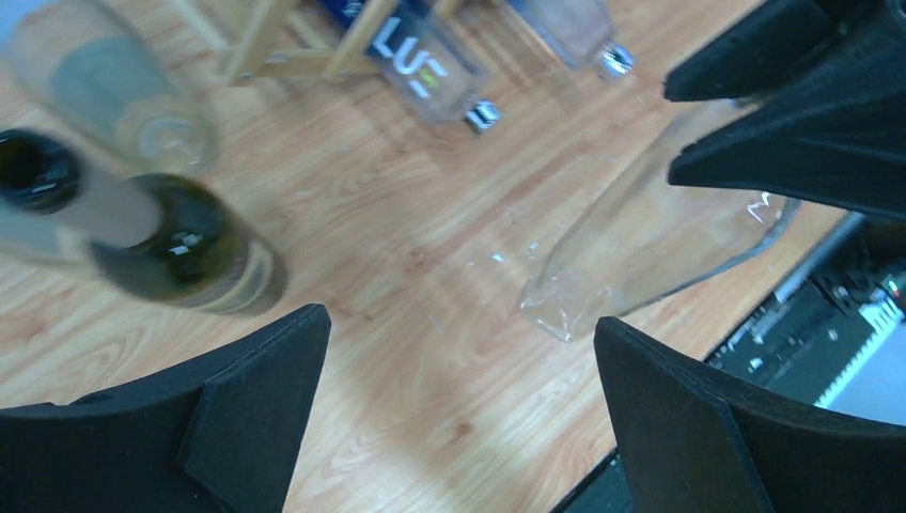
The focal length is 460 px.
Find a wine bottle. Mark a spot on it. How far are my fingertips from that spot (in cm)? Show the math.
Where the fingertips would meet: pixel (458, 318), depth ≈ 14.9 cm
Wine bottle: pixel (177, 251), depth ≈ 23.9 cm
Ahead = object depth - fingertip depth = 23.9 - 14.9 = 9.0 cm
Right of the fingertips ≈ -14.7 cm
Down from the fingertips ≈ -2.3 cm
Total distance = √(ahead² + right² + down²) = √(9.0² + (-14.7)² + (-2.3)²) = 17.4 cm
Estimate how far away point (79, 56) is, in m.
0.278
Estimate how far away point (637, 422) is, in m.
0.111
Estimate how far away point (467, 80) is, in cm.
39.6
